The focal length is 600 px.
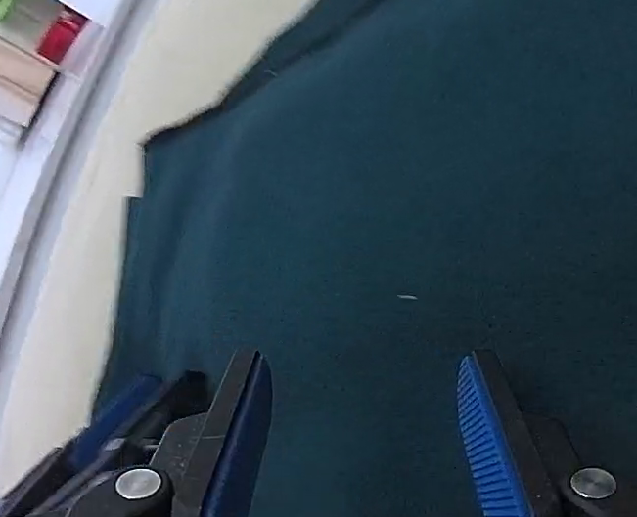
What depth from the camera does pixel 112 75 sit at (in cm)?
158.3

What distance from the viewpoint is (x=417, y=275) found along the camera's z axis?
5.38 inches

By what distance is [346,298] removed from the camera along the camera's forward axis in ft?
0.50

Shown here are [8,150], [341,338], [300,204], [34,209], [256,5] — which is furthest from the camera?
[8,150]

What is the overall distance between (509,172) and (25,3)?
259.4 centimetres

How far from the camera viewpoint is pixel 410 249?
14.1cm

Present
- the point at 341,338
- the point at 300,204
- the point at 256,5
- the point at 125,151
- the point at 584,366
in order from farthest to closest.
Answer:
the point at 125,151 > the point at 256,5 > the point at 300,204 > the point at 341,338 > the point at 584,366

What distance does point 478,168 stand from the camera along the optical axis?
0.14m

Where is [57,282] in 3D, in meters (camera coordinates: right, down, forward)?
(-0.241, 0.025, 0.526)

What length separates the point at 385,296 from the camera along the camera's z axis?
14.2 cm

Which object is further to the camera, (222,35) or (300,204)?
(222,35)

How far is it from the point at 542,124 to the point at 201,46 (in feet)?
1.31

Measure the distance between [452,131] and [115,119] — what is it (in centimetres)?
52.8

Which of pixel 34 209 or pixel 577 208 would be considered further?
pixel 34 209

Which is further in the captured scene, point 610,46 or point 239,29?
point 239,29

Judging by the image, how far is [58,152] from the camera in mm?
1411

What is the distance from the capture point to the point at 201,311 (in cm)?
21.2

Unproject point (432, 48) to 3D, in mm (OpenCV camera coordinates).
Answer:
(33, -61, 168)

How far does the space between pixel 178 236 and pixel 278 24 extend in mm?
173

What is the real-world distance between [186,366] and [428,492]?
0.12m

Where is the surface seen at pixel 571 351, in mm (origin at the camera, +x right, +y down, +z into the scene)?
(45, 17, 102)

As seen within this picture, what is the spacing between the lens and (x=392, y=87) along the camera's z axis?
0.571 ft

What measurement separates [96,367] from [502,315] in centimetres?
30.4
